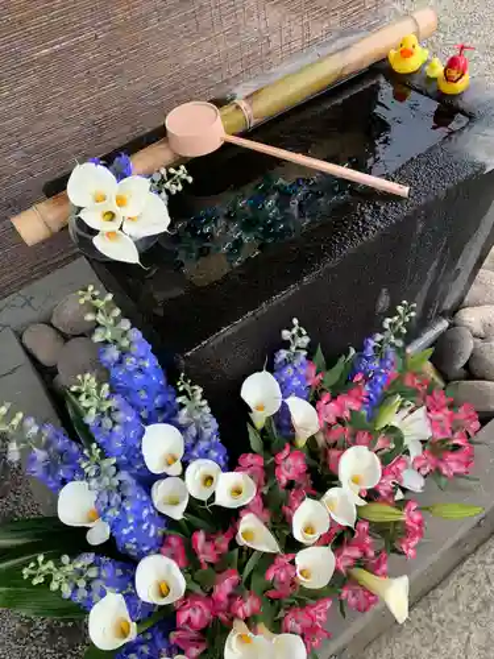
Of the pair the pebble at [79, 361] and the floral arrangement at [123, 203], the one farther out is the pebble.
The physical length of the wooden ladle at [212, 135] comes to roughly 0.40 meters.
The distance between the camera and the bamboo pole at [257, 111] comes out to 1.66 meters.
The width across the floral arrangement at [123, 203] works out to 0.17 meters.
